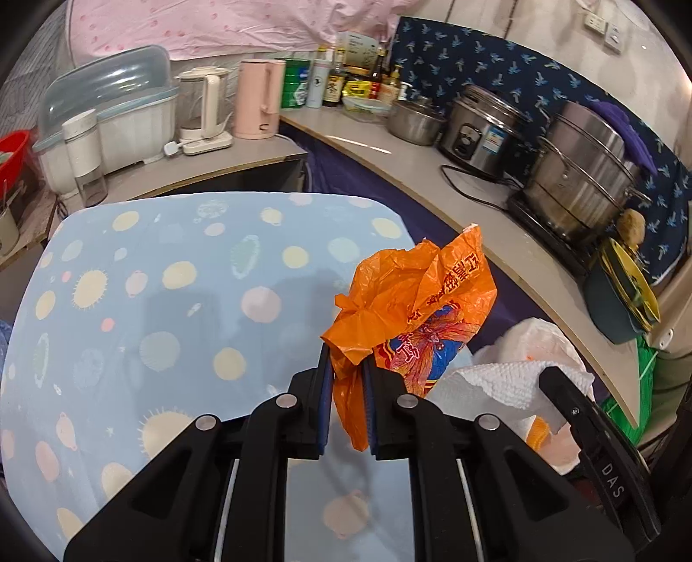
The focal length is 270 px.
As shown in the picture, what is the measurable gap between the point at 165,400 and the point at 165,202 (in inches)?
12.88

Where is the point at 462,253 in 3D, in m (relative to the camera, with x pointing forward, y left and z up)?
(0.152, -0.071, 0.017)

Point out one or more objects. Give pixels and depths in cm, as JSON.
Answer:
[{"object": "crumpled orange plastic bag", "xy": [415, 303], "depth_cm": 13.7}, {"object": "desk", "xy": [130, 303], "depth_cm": 24.0}]

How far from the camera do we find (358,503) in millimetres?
179

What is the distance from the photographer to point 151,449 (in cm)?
15.6

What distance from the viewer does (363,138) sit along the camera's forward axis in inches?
26.21

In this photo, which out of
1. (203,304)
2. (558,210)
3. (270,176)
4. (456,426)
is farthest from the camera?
(270,176)

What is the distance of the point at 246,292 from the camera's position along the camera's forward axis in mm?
297

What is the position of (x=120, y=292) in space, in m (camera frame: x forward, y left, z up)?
(0.243, 0.284, -0.015)

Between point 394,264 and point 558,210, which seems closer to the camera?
point 394,264

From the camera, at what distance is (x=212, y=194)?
15.55 inches

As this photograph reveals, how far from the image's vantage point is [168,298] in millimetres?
260

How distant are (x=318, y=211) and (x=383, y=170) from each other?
21.2 centimetres

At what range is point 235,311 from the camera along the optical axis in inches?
10.91

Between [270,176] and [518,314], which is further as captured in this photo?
[270,176]

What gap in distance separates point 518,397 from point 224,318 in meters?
0.282

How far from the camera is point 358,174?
0.671 m
